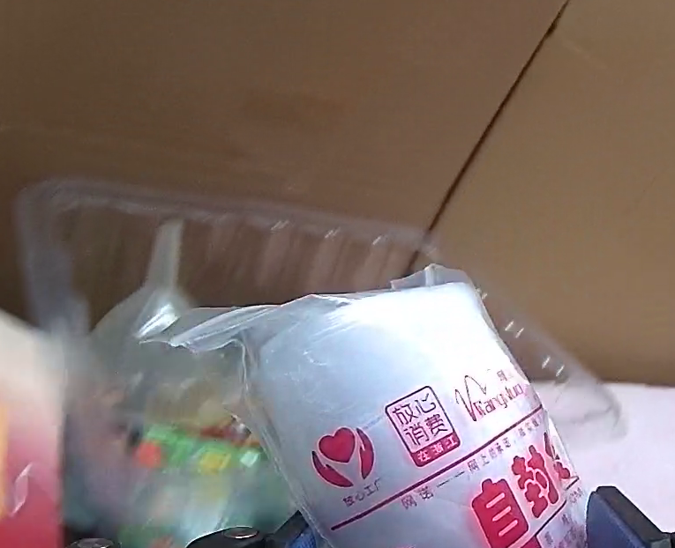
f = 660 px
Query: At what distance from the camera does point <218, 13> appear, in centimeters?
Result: approx. 34.1 centimeters
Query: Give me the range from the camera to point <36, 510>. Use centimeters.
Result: approx. 24.9 centimeters
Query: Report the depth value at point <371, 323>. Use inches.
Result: approx. 4.6 inches
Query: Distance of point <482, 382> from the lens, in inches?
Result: approx. 4.7 inches
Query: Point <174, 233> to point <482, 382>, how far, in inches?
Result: approx. 10.3 inches
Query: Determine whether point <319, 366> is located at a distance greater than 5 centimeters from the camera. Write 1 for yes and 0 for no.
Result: 1
